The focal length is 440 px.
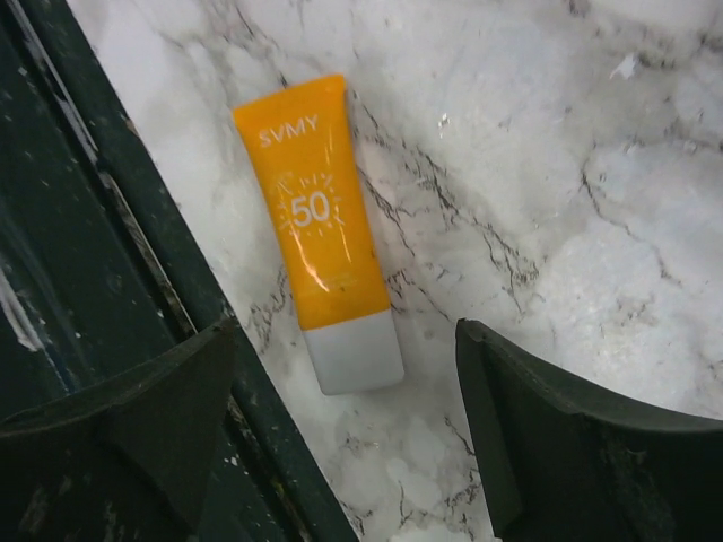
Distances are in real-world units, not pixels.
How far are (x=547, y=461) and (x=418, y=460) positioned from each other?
115 mm

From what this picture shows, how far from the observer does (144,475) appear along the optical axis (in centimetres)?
8.6

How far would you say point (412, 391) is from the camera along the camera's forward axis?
7.12 inches

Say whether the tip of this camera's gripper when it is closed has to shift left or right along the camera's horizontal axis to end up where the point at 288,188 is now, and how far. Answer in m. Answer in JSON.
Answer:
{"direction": "left", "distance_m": 0.022}

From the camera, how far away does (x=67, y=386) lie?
208mm

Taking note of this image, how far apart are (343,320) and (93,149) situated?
0.458 ft

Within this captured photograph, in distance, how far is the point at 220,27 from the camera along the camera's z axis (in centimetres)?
17.6

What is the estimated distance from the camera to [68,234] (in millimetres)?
201

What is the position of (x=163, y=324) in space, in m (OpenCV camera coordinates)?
(-0.091, 0.023, 0.199)

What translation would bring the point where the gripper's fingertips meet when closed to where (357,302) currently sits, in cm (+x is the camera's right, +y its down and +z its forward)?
(0.3, -0.9, 1.3)

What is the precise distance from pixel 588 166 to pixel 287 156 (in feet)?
0.358

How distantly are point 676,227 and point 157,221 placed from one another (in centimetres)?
20.7

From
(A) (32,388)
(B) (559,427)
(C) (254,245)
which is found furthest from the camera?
(A) (32,388)

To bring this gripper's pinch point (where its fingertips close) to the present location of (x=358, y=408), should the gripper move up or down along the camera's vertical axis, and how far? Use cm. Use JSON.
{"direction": "down", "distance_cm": 3.7}

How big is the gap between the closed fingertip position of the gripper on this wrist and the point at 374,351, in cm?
2.2

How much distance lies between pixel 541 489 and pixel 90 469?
0.078m

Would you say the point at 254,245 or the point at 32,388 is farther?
the point at 32,388

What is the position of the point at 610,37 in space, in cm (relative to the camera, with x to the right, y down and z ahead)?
(8.5, -8.2, 15.2)

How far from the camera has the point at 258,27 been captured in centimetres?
17.4

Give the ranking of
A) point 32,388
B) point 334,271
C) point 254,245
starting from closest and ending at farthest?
point 334,271, point 254,245, point 32,388

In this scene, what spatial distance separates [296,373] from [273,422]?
0.028 m

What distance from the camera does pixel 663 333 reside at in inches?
6.33

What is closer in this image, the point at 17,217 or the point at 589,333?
the point at 589,333

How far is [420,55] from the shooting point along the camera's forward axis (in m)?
0.164

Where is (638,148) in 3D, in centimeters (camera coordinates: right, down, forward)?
(9.7, -4.4, 15.5)

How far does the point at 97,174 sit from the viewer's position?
0.649 ft

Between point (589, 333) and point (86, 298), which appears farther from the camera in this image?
point (86, 298)
